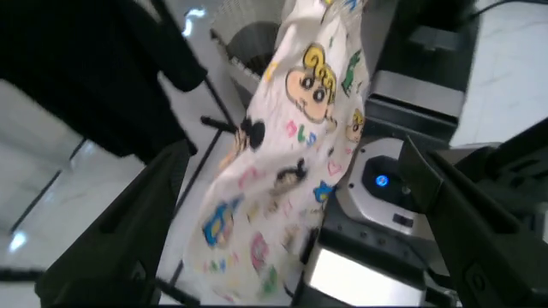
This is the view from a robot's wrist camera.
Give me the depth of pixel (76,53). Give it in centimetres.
53.9
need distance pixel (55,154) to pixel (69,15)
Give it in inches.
45.6
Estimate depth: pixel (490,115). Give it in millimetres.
1178
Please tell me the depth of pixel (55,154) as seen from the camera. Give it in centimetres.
135.4
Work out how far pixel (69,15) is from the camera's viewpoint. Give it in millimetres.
480
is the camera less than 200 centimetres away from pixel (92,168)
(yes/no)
yes
